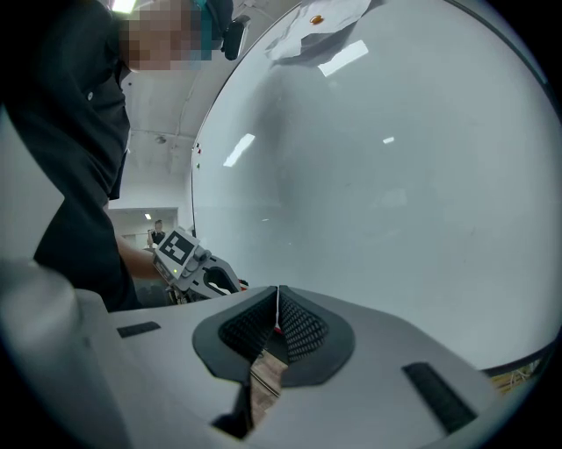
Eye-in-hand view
The estimated depth of the spot at [326, 156] from the camera is 15.1 cm.
Of the spot at [328, 109] and the spot at [253, 311], the camera is closer to the spot at [253, 311].
By my estimate, the spot at [195, 161] is 66.3 cm from the camera.
In this image, the depth of the spot at [181, 236] is roughly 22.6 cm.
Relative to the camera, the spot at [300, 334] sits at a depth of 7.4 cm.
The camera sees the spot at [169, 269] at a depth of 17.8 cm.
